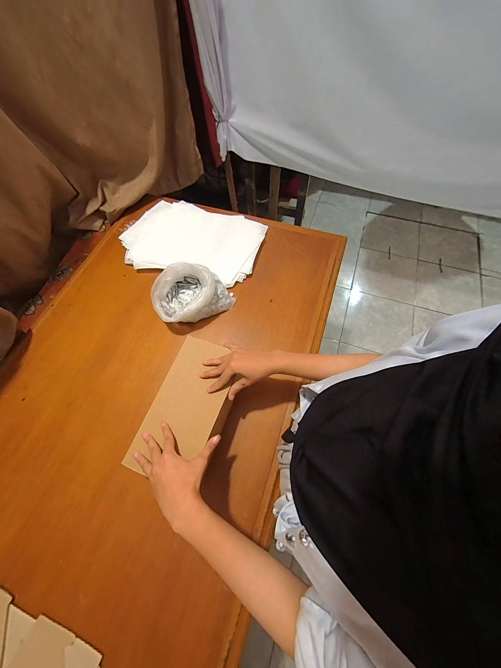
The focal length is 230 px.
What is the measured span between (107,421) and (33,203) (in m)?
0.61

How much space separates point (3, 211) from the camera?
0.58 m

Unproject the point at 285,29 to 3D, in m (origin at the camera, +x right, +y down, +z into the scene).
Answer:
(0.095, -0.837, 0.636)

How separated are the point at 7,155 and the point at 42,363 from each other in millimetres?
492

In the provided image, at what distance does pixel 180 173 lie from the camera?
3.216ft

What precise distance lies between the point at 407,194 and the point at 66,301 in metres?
1.29

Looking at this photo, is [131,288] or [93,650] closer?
[93,650]

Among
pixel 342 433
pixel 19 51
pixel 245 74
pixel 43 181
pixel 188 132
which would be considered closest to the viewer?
pixel 342 433

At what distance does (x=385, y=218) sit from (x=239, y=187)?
1224mm

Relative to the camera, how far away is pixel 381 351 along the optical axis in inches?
54.71

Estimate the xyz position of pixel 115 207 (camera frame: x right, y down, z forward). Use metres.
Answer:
(-0.469, -0.441, 0.803)

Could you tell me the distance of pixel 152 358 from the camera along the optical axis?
1.994 feet

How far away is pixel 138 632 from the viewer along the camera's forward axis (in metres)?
0.40

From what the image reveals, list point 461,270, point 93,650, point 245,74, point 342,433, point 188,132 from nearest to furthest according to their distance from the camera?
1. point 342,433
2. point 93,650
3. point 245,74
4. point 188,132
5. point 461,270

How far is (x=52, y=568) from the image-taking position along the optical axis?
0.44 meters

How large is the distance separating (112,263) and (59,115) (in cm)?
37.7

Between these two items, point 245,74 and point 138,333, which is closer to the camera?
point 138,333

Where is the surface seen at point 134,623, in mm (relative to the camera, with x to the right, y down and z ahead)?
(-202, 506, 405)

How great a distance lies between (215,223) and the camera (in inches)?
31.01

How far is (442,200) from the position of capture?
92.0cm

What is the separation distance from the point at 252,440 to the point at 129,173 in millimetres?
939

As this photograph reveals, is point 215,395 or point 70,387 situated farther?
point 70,387

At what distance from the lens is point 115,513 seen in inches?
19.15
